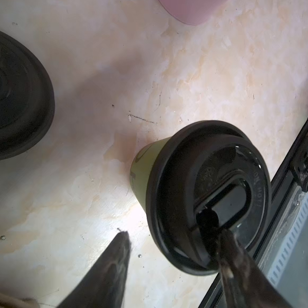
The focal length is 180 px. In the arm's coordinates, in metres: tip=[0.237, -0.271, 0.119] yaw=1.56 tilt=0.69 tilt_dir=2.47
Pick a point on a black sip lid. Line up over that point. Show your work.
Black sip lid: pixel (207, 195)
Where the gripper would land: (171, 243)
Gap right in the image ≈ 0.017 m
Gap up in the image ≈ 0.023 m
Image right, in the arm's axes = (cos(yaw), sin(yaw)) = (cos(1.56), sin(1.56)) = (0.011, 1.000)
Image up, in the arm's axes = (-sin(yaw), cos(yaw)) = (-1.000, 0.011)
Move = gap right × image right + gap up × image up = 0.017 × (0.011, 1.000) + 0.023 × (-1.000, 0.011) = (-0.023, 0.017) m
Target = tip + move = (0.237, -0.271) + (-0.023, 0.017) = (0.214, -0.254) m
Distance to move = √((-0.023)² + 0.017²) = 0.029 m
Lined up to begin with (within 0.02 m)? 0.029 ≥ 0.02, so no
